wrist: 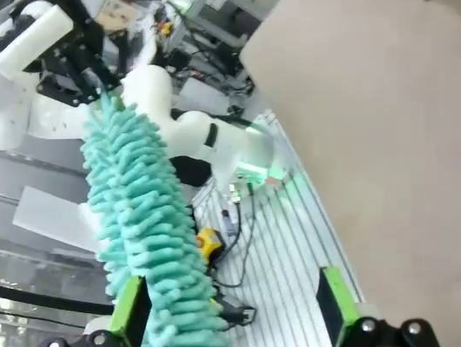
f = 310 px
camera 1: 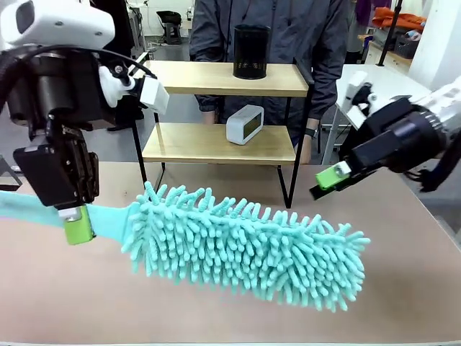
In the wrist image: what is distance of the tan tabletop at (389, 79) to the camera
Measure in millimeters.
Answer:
The tan tabletop at (389, 79) sits about 430 mm away.
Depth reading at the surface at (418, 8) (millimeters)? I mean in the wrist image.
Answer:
402 mm.
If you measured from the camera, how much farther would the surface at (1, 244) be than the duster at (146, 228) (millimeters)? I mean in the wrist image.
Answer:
Depth difference is 2289 mm.
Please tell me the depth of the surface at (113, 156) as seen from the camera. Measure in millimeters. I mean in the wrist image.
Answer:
It's about 266 mm away.
